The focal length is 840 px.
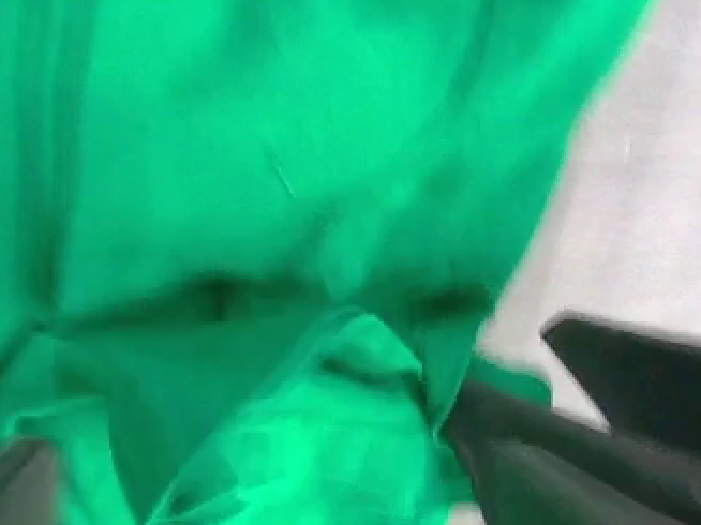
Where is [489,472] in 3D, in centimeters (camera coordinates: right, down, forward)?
(2.4, 3.6, 14.2)

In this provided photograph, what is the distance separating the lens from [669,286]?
478mm

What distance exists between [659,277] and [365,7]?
30.7cm

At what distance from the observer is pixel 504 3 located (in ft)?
0.811

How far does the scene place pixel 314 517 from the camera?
0.240 meters

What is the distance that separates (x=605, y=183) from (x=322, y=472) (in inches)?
8.03

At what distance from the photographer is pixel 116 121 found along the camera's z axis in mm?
169

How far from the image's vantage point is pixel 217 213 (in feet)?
0.628

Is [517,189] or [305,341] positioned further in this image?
[517,189]

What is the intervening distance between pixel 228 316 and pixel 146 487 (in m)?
0.052

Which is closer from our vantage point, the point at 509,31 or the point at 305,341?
the point at 305,341

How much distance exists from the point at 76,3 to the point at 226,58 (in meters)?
0.034

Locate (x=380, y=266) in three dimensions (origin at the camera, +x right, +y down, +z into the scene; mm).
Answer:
(8, 2, 244)

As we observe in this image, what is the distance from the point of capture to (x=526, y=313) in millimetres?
359

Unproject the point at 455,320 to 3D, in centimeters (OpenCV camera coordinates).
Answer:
(3.2, 1.8, 25.8)

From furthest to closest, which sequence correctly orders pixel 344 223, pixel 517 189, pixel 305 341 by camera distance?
1. pixel 517 189
2. pixel 344 223
3. pixel 305 341

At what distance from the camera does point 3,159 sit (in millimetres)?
158

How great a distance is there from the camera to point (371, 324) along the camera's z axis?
0.214m

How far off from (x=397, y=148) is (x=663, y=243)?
0.881 ft

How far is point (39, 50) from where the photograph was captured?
158mm

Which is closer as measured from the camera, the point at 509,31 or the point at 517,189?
the point at 509,31

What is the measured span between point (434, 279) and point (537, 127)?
0.057m

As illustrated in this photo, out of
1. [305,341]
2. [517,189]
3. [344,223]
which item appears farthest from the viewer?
[517,189]
